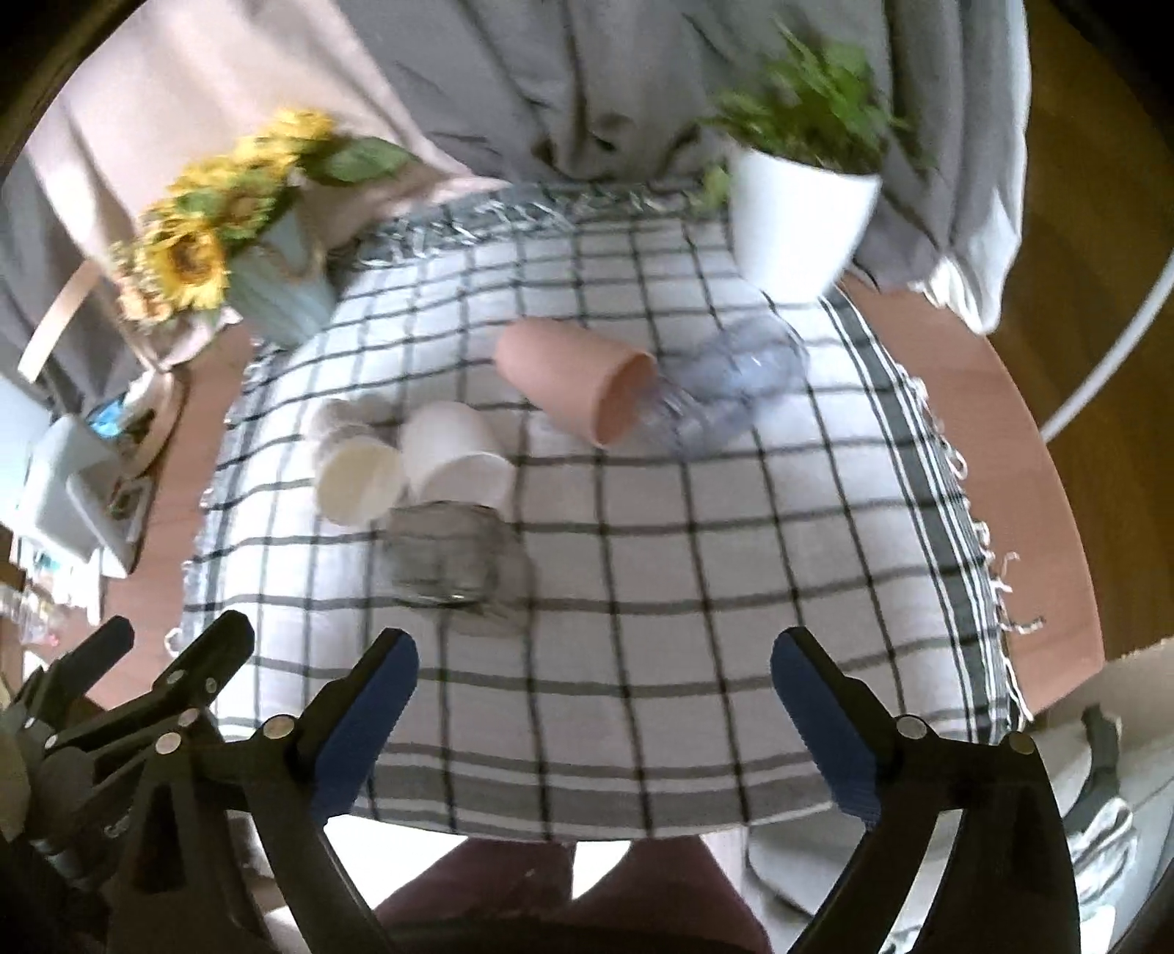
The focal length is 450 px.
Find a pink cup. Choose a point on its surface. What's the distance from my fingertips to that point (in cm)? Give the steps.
Where the fingertips would meet: at (593, 626), depth ≈ 12.9 cm
Pink cup: at (588, 379), depth ≈ 27.7 cm
Forward = object depth - fingertip depth = 27.7 - 12.9 = 14.8 cm
Right of the fingertips ≈ -0.2 cm
Down from the fingertips ≈ -11.3 cm
Total distance = √(forward² + right² + down²) = √(14.8² + (-0.2)² + (-11.3)²) = 18.6 cm
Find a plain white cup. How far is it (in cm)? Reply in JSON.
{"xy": [454, 459], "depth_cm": 26.3}
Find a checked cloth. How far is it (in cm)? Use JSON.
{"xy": [637, 717], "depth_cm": 24.8}
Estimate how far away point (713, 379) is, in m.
0.344
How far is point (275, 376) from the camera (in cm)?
42.5
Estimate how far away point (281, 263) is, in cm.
34.0
